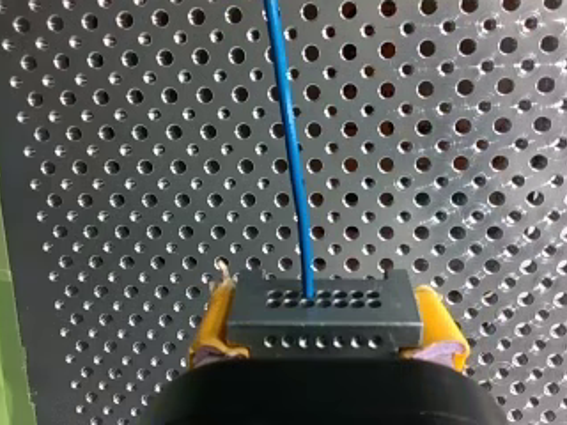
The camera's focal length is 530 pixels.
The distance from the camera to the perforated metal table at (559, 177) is 28.4 centimeters.
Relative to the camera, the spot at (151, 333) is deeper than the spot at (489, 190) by 6.6 centimeters.
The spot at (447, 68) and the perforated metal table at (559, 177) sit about 8.6 centimeters from each other.
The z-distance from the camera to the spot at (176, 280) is 34.1 centimeters.
